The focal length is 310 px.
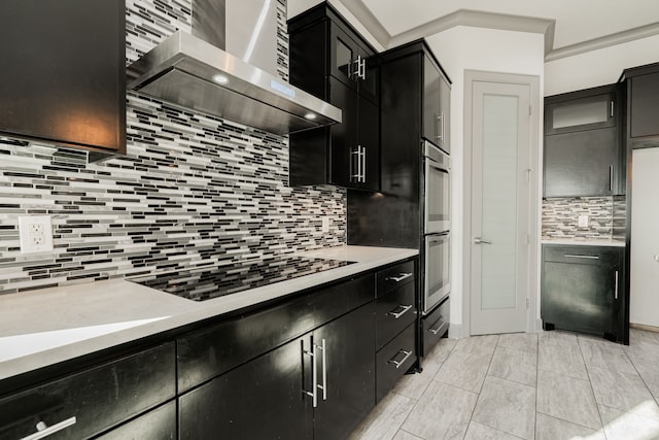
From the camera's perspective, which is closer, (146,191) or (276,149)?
(146,191)

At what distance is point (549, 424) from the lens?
5.63ft

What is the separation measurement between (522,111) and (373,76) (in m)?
1.65

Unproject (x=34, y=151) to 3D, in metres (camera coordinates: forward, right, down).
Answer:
(1.04, -0.99, -0.23)

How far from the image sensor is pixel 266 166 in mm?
1857

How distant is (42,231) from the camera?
3.43 ft

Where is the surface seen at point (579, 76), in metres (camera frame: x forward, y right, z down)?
(3.39, 2.75, -1.58)

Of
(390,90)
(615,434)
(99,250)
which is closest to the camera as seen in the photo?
(99,250)

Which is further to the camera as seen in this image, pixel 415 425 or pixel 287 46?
pixel 287 46

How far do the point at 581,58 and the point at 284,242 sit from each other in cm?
385

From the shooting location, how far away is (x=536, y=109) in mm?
3020

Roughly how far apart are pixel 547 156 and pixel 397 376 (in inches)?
108

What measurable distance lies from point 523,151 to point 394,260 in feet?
6.63

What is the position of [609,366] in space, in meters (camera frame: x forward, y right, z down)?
(2.36, 2.14, 1.12)

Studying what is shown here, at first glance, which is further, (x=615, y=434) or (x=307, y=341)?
(x=615, y=434)

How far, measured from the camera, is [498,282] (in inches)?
117

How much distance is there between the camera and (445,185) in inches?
108

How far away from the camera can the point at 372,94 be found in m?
2.37

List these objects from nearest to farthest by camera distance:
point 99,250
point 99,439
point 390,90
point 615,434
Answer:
point 99,439
point 99,250
point 615,434
point 390,90

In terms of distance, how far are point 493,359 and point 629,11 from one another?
10.9 ft

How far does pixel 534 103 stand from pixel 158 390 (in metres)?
3.67

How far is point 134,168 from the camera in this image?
1272 mm

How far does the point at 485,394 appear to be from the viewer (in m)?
2.01
